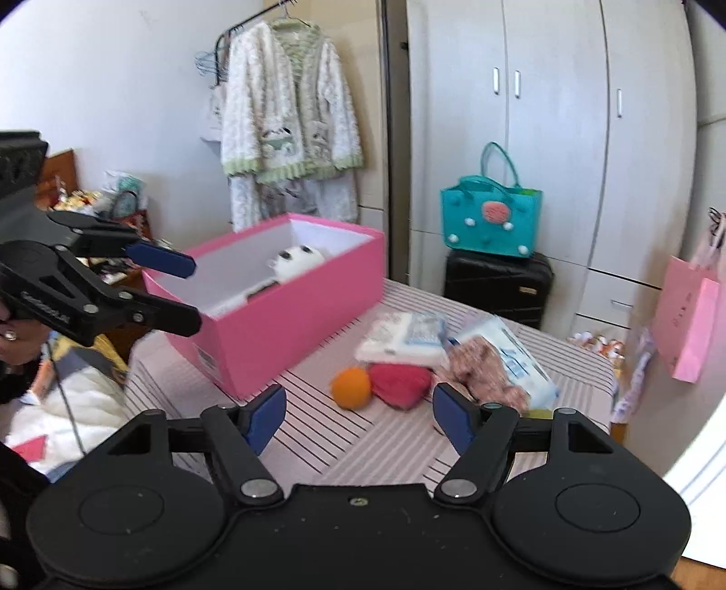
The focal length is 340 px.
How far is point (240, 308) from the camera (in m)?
0.312
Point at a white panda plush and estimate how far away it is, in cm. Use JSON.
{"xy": [297, 261], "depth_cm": 52.3}
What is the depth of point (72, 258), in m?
0.143
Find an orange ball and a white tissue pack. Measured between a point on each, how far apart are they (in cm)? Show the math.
Orange ball: at (350, 387), depth ≈ 32.8 cm
White tissue pack: at (401, 338), depth ≈ 37.2 cm
Gap across the image ≈ 7.2 cm
Depth gap = 37.2 - 32.8 = 4.4 cm
Total distance = sqrt(gap across the image^2 + depth gap^2) = sqrt(7.2^2 + 4.4^2) = 8.4 cm
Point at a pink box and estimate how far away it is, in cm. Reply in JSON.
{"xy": [290, 312], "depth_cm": 37.1}
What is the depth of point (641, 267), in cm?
86.1
